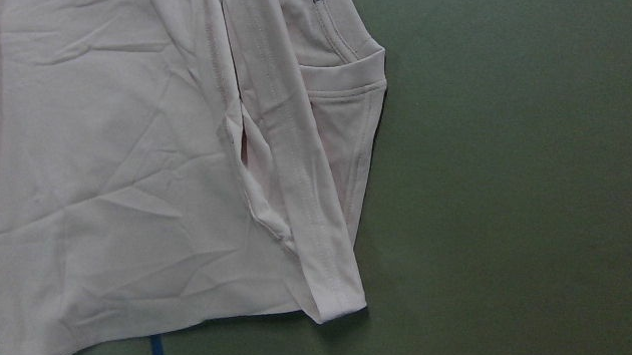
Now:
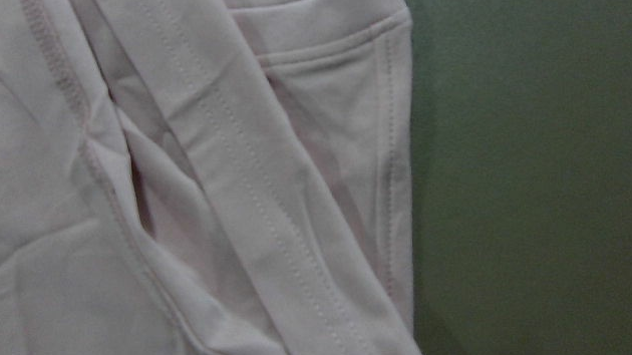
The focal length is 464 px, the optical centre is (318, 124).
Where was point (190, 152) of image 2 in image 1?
[269, 131]
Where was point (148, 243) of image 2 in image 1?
[243, 168]
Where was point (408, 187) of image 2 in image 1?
[366, 169]
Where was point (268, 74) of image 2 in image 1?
[311, 101]
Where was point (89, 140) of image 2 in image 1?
[227, 117]
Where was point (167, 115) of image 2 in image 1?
[262, 112]
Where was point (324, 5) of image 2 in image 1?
[344, 71]
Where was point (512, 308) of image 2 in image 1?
[404, 241]
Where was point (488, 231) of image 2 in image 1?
[400, 200]
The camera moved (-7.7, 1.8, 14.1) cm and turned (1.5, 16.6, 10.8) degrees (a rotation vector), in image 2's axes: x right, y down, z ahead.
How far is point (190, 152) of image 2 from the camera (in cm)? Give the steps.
Same point in image 1: (269, 131)
Lens distortion: small
Without the rotation = (269, 131) rotated by (-1.5, -16.6, -10.8) degrees = (129, 167)
Disparity in x = 129 - 190 = -61 px
Pixels from centre = 129 - 318 = -189 px
Depth = (focal length * move right - pixels from centre * move ahead) / disparity = (464 * (-7.7) - (-189) * 14.1) / (-61) = (-3572.8 - (-2664.9)) / (-61) = -907.9 / (-61) = 14.9 cm
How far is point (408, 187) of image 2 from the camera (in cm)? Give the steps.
Same point in image 1: (366, 169)
Lens distortion: small
Without the rotation = (366, 169) rotated by (-1.5, -16.6, -10.8) degrees = (240, 185)
Disparity in x = 240 - 408 = -168 px
Pixels from centre = 240 - 318 = -78 px
Depth = (focal length * move right - pixels from centre * move ahead) / disparity = (464 * (-7.7) - (-78) * 14.1) / (-168) = (-3572.8 - (-1099.8)) / (-168) = -2473 / (-168) = 14.7 cm
